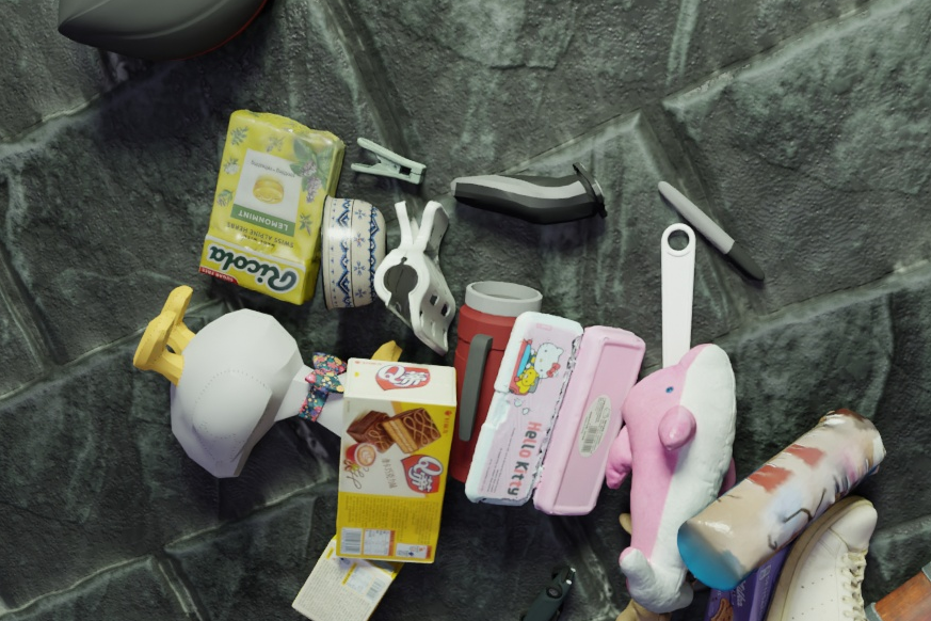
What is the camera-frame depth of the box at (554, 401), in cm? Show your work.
Edges: (575, 321), (518, 506)
Real size across the view ≈ 19.2 cm
Size in pixels = √((575 - 518)² + (506 - 321)²) = 194 px
Focal length ≈ 980 px
Distance = focal length × real size / size in pixels = 980 × 19.2 / 194 = 97.0 cm
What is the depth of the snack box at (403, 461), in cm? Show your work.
Edges: (401, 362), (386, 560)
Real size across the view ≈ 20.5 cm
Size in pixels = √((401 - 386)² + (560 - 362)²) = 199 px
Distance = focal length × real size / size in pixels = 980 × 20.5 / 199 = 101.0 cm
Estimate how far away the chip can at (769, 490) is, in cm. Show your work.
Edges: (689, 570), (876, 428)
Real size across the view ≈ 21.7 cm
Size in pixels = √((876 - 689)² + (570 - 428)²) = 235 px
Distance = focal length × real size / size in pixels = 980 × 21.7 / 235 = 90.5 cm
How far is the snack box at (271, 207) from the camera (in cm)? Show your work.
Edges: (289, 118), (251, 290)
Real size across the view ≈ 18.4 cm
Size in pixels = √((289 - 251)² + (290 - 118)²) = 176 px
Distance = focal length × real size / size in pixels = 980 × 18.4 / 176 = 102.5 cm
